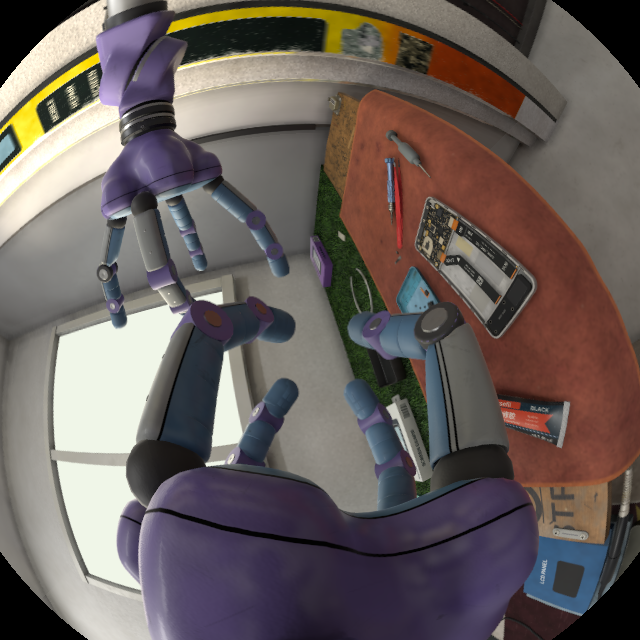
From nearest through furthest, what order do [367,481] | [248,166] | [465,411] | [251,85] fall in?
1. [465,411]
2. [251,85]
3. [248,166]
4. [367,481]

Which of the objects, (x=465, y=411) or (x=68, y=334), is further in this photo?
(x=68, y=334)

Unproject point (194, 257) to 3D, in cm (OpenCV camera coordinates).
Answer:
(-19.0, -9.5, 31.8)

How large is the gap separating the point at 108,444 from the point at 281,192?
94.8 centimetres

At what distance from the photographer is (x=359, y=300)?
0.517m

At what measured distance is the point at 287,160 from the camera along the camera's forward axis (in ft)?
1.670

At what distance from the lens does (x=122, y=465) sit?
0.429 meters

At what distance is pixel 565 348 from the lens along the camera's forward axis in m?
0.105

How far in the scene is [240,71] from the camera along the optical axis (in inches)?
9.31

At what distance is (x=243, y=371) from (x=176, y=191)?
20.66 inches

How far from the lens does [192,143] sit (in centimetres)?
16.7

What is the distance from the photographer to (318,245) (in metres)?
0.686

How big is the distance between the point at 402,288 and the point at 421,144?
0.194 meters

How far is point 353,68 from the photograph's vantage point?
271 millimetres

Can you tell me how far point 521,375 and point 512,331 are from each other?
0.132 feet

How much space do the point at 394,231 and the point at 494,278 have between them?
0.176 meters

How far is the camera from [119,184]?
12.0cm

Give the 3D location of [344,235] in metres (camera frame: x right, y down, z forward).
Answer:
(0.055, -0.188, 0.506)

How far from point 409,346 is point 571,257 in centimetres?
15.7

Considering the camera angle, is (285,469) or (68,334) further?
(68,334)

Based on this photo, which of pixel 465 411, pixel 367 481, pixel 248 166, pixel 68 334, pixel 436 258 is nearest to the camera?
pixel 465 411

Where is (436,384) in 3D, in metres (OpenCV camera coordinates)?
(0.036, 0.020, 0.066)

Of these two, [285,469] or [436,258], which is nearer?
[436,258]
